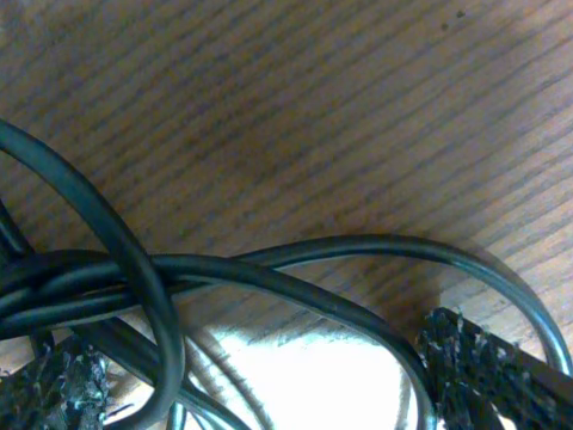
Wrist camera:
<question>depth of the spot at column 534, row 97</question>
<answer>3.4 in.</answer>
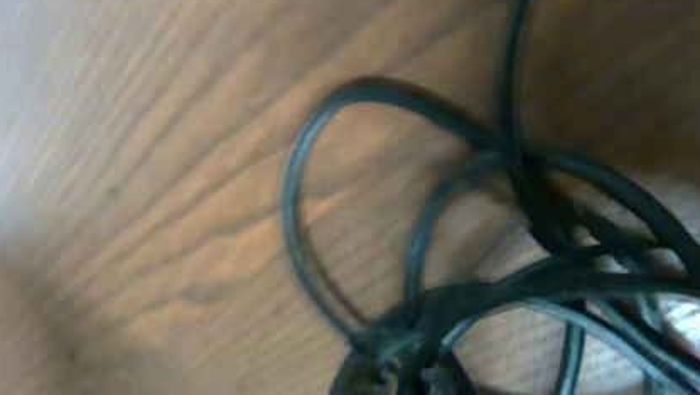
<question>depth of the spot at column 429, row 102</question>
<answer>5.4 in.</answer>
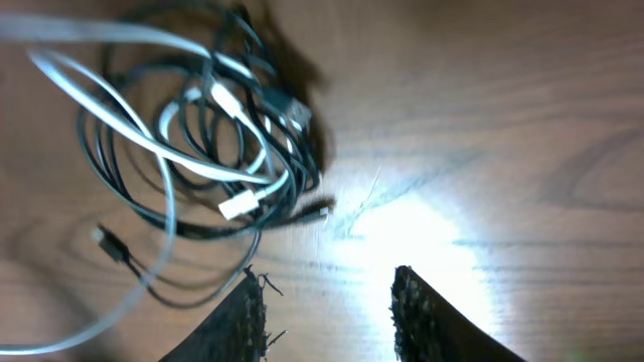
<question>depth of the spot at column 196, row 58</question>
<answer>9.4 in.</answer>
